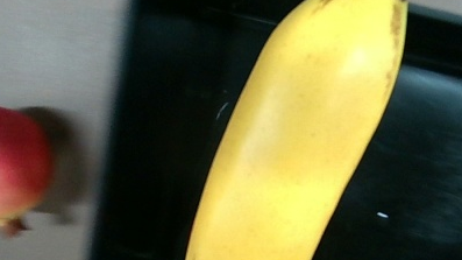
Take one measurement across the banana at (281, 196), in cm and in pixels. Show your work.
True size ≈ 3.4 cm
Endpoints: (210, 172), (331, 214)
Apparent size = √((331 - 210)² + (214 - 172)²) = 128 px
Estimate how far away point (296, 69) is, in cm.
11.0
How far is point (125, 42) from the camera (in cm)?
20.5
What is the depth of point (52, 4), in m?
0.303
